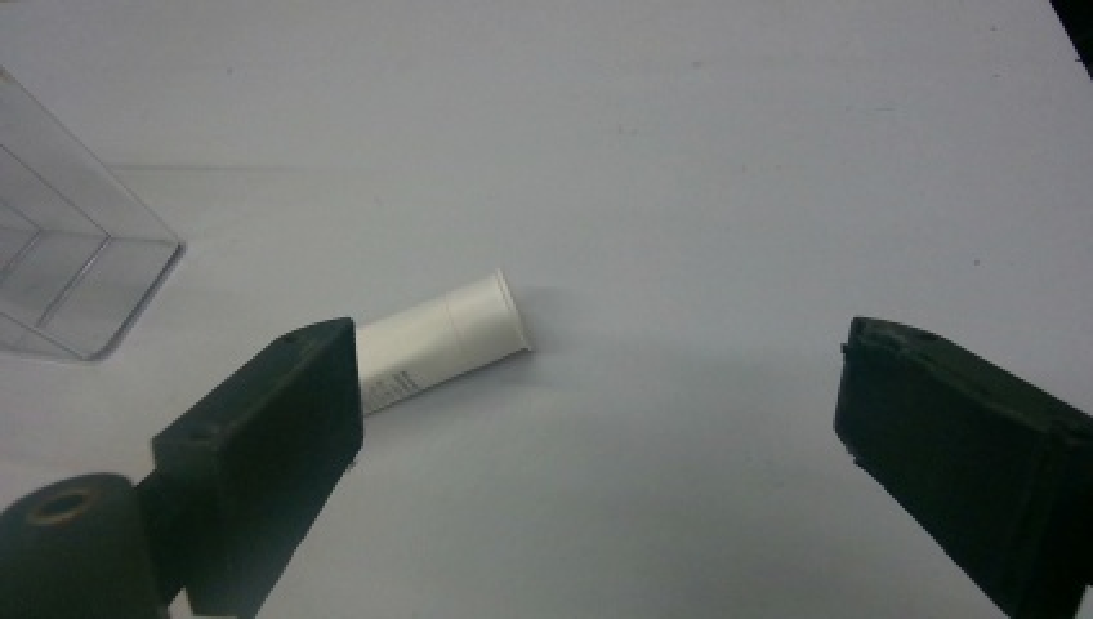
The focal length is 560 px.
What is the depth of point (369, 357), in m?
0.159
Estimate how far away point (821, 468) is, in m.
0.142
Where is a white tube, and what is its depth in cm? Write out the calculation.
Location: (452, 334)
Opposite edges: (418, 306), (447, 378)
Apparent size = sqrt((447 - 418)^2 + (378 - 306)^2) = 78 px
Actual size: about 2.2 cm
Depth = focal length * actual size / apparent size = 560 * 2.2 / 78 = 15.8 cm
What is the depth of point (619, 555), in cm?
13.8
